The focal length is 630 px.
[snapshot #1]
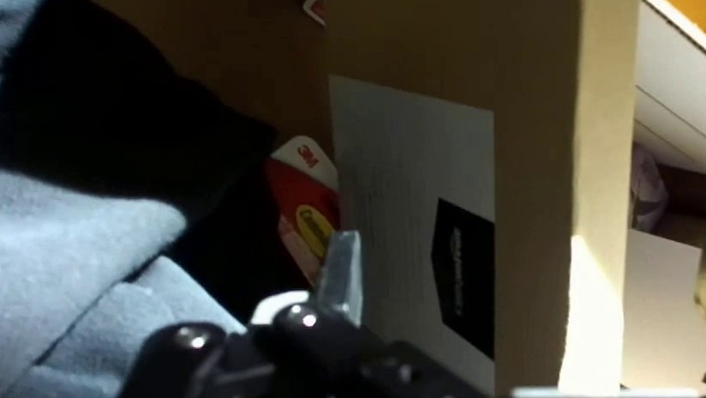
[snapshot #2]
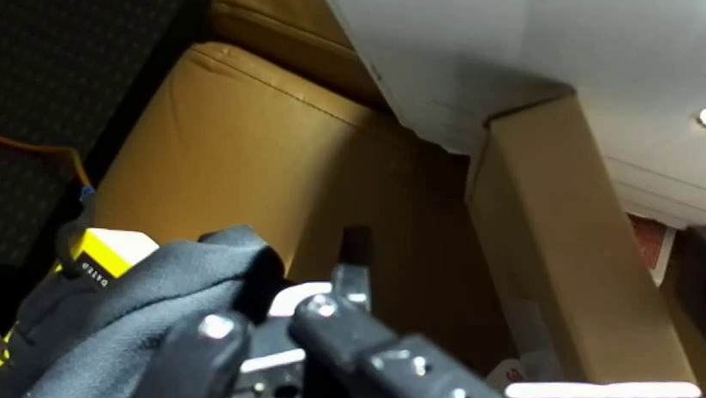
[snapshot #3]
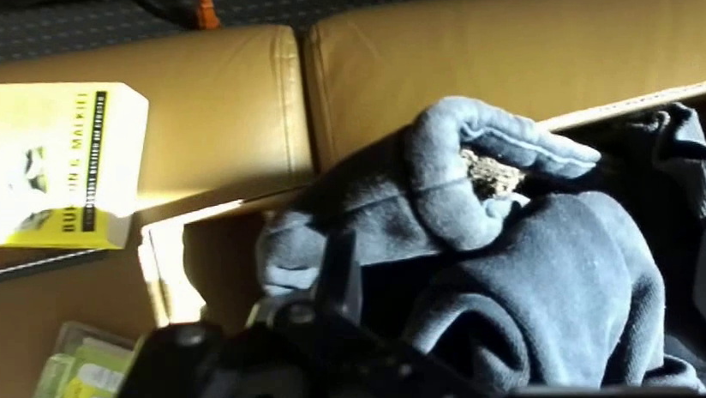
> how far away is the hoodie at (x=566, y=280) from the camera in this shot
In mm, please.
239 millimetres
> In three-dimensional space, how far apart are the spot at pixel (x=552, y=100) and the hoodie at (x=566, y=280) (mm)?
394 millimetres
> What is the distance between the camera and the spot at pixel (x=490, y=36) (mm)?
611 millimetres
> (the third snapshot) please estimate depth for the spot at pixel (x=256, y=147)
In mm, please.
610 millimetres
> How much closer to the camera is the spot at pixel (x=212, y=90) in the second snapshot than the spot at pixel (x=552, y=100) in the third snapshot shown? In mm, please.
168 millimetres
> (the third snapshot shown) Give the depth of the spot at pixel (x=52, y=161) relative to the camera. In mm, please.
547 millimetres
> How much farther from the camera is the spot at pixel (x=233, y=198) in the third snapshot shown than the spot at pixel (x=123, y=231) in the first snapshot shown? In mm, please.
418 millimetres
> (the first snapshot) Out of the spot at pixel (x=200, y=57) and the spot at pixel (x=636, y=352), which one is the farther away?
the spot at pixel (x=200, y=57)
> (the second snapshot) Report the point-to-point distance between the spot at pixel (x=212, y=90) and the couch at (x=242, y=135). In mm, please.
43 millimetres
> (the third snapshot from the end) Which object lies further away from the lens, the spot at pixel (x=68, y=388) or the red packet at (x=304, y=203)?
the red packet at (x=304, y=203)
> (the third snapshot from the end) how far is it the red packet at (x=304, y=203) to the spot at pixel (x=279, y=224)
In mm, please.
18 millimetres
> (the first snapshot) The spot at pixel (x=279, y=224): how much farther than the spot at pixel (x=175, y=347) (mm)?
211 millimetres
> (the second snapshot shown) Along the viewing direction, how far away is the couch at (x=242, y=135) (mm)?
408 millimetres
